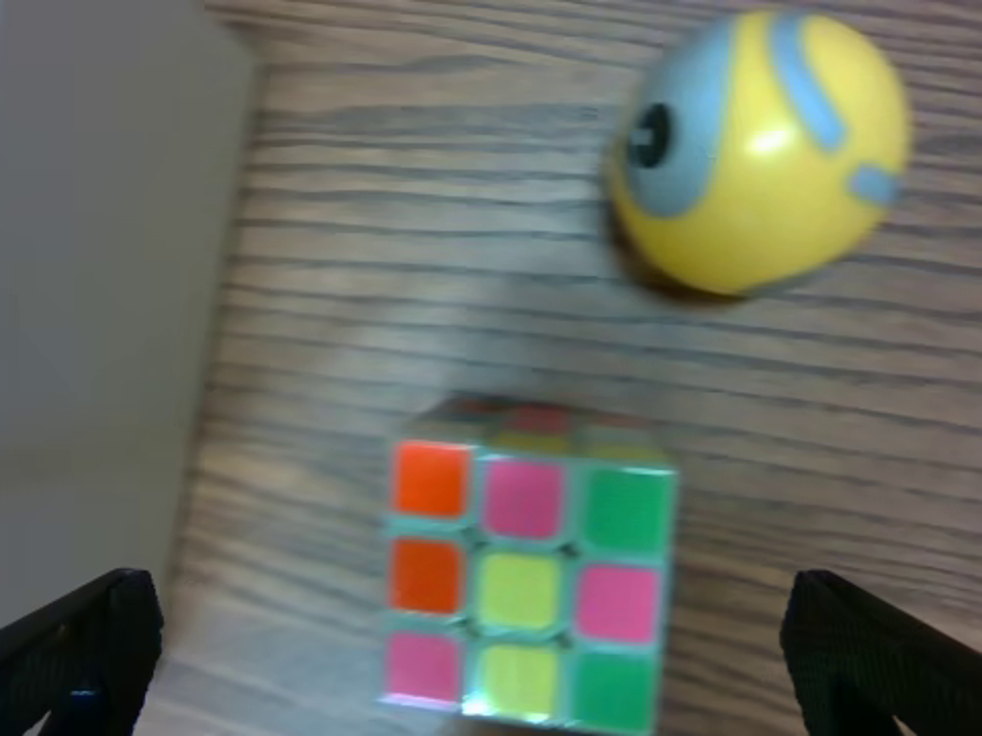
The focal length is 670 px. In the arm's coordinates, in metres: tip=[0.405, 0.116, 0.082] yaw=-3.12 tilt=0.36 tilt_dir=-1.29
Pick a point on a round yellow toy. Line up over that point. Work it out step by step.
Round yellow toy: at (760, 152)
Spot straight below the gripper: (477, 529)
Gap right in the image ≈ 0.051 m
Gap up in the image ≈ 0.072 m
Image right, in the arm's axes = (cos(yaw), sin(yaw)) = (cos(-3.12), sin(-3.12)) = (-1.000, -0.022)
Image up, in the arm's axes = (-sin(yaw), cos(yaw)) = (0.022, -1.000)
Move = gap right · image right + gap up · image up = 0.051 · (-1.000, -0.022) + 0.072 · (0.022, -1.000) = (-0.049, -0.073) m
Target = tip + move = (0.405, 0.116) + (-0.049, -0.073) = (0.356, 0.043) m
Distance to move = √((-0.049)² + (-0.073)²) = 0.088 m
Lined up already (within 0.02 m)? 0.088 ≥ 0.02, so no
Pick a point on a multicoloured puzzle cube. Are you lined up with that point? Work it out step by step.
Multicoloured puzzle cube: at (532, 489)
Spot straight below the gripper: (477, 529)
Gap right in the image ≈ 0.010 m
Gap up in the image ≈ 0.009 m
Image right, in the arm's axes = (cos(yaw), sin(yaw)) = (cos(-3.12), sin(-3.12)) = (-1.000, -0.022)
Image up, in the arm's axes = (-sin(yaw), cos(yaw)) = (0.022, -1.000)
Move = gap right · image right + gap up · image up = 0.010 · (-1.000, -0.022) + 0.009 · (0.022, -1.000) = (-0.010, -0.009) m
Target = tip + move = (0.405, 0.116) + (-0.010, -0.009) = (0.395, 0.107) m
Distance to move = √((-0.010)² + (-0.009)²) = 0.013 m
Lined up (within 0.02 m)? 0.013 < 0.02, so yes
